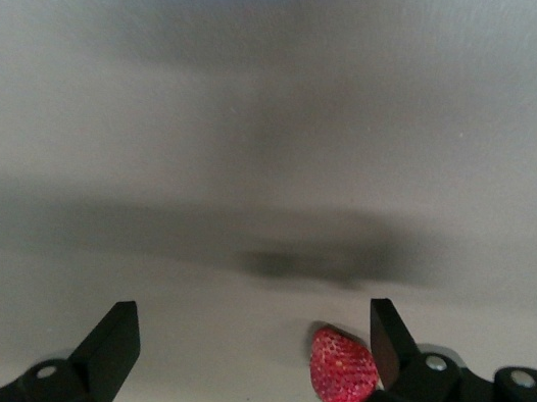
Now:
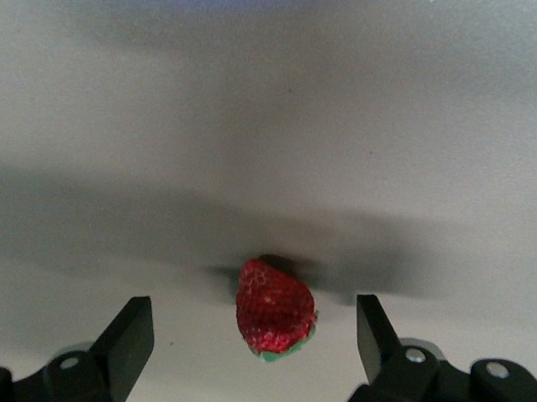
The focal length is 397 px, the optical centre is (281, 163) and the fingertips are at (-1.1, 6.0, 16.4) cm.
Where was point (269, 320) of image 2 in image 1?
[341, 381]
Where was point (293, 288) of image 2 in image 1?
[356, 349]
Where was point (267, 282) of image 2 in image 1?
[336, 349]
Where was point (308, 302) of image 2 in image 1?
[368, 359]
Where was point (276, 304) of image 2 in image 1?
[345, 366]
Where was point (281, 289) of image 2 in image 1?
[347, 352]
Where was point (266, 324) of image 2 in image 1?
[339, 385]
